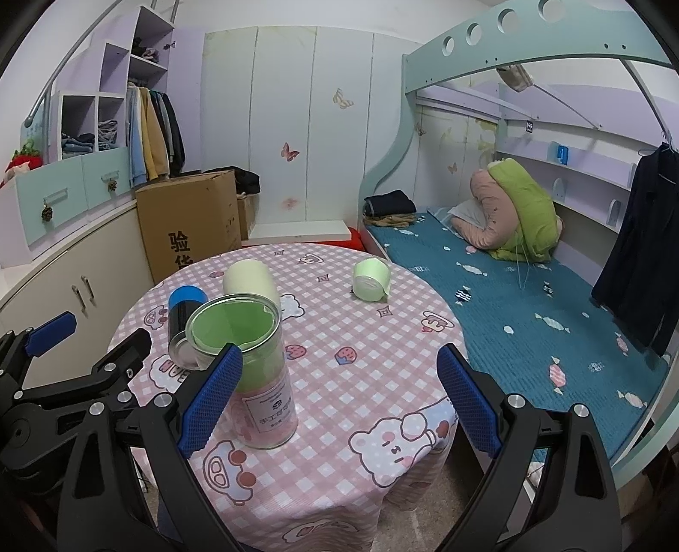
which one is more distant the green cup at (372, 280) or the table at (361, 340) green cup
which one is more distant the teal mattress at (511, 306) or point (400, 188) point (400, 188)
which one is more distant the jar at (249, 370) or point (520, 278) point (520, 278)
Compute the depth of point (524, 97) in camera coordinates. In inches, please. 49.1
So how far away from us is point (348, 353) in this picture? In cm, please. 32.4
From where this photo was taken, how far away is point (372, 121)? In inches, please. 61.7
